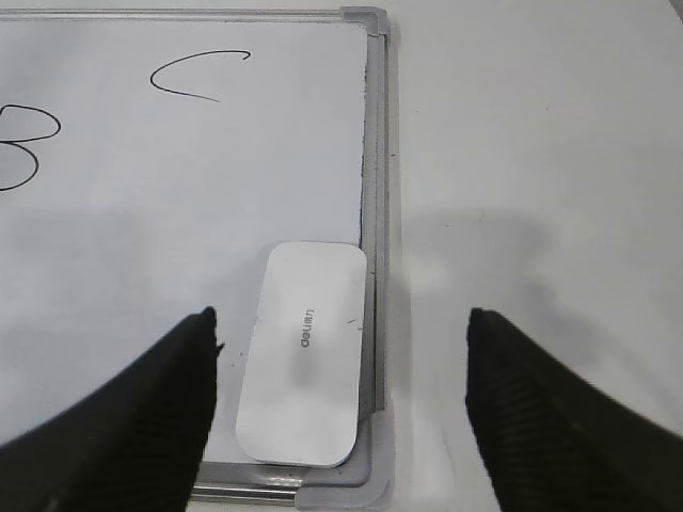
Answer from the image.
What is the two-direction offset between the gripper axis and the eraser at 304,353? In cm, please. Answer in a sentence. To line the gripper up with the eraser at 304,353 in its own frame, it should move 1.7 centimetres to the left and 10.4 centimetres down.
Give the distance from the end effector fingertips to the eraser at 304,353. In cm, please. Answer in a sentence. The eraser at 304,353 sits 17.2 centimetres from the gripper's fingertips.
